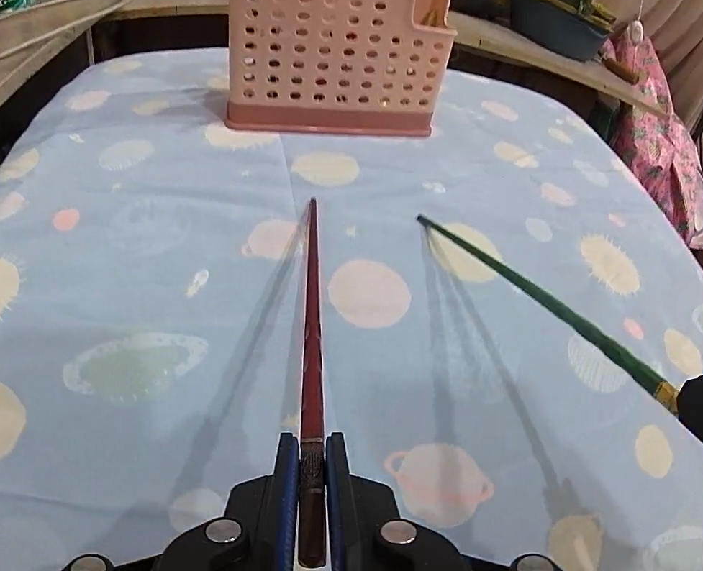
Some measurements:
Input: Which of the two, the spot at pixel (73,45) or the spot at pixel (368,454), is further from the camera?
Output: spot at pixel (73,45)
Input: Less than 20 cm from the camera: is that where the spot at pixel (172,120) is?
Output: No
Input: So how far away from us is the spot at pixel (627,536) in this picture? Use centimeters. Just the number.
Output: 17.4
